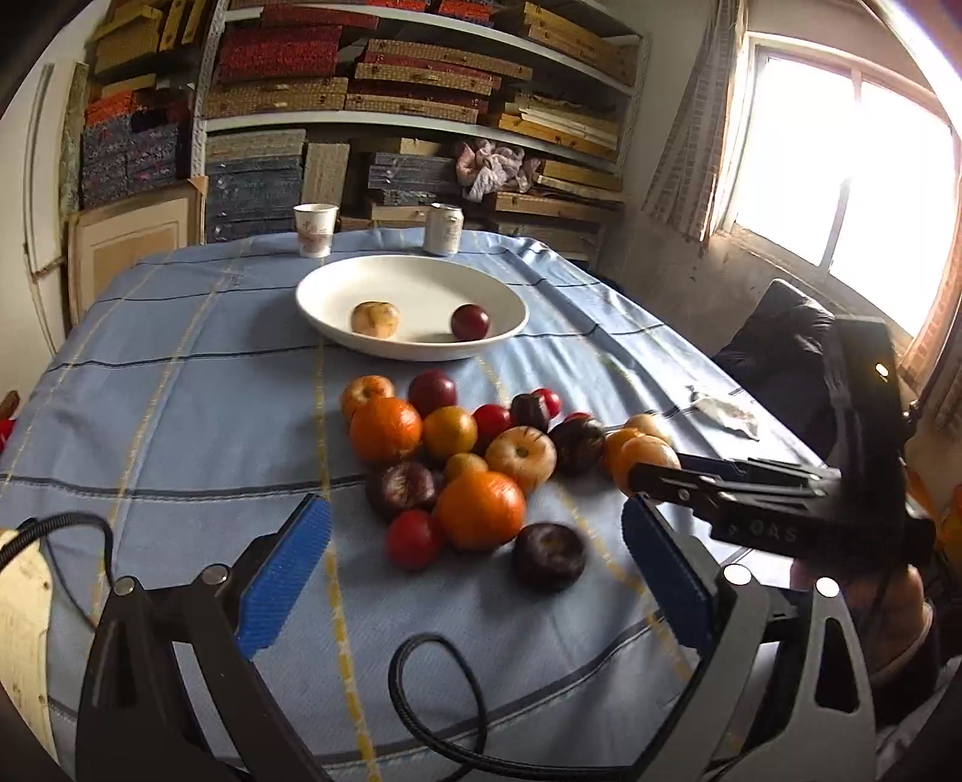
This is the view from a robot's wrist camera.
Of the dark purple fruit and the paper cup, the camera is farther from the paper cup.
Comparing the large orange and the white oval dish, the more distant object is the white oval dish.
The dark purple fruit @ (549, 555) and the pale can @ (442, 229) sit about 56.8 centimeters from each other.
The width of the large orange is 4.6 centimeters.
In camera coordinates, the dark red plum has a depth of 34.9 centimeters.
